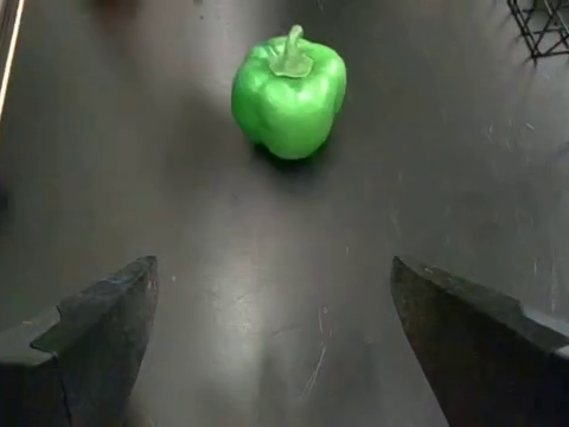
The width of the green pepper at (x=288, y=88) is 7.0 centimeters.
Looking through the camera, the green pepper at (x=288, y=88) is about 23.7 centimeters away.
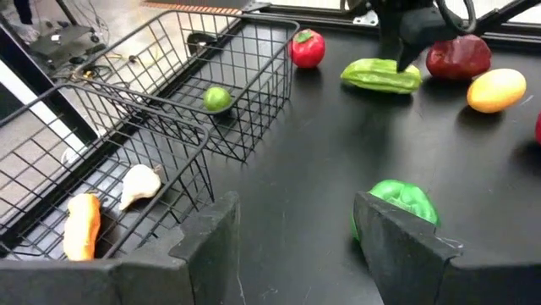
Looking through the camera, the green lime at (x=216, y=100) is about 45.3 centimeters away.
